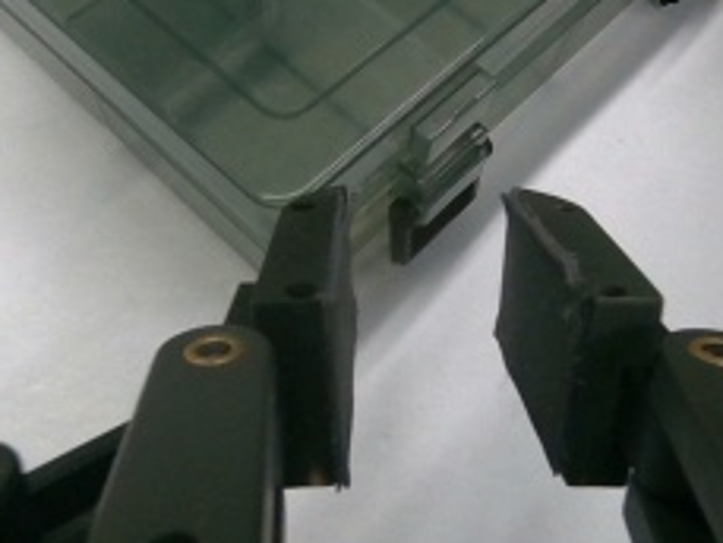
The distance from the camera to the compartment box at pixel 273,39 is 19.5cm.
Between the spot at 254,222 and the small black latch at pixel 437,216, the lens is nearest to the spot at 254,222.
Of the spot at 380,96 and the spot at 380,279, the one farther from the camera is the spot at 380,96.
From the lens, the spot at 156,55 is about 19.0cm away.
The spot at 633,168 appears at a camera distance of 18.0cm.
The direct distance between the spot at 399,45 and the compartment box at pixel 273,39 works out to 3.5cm.
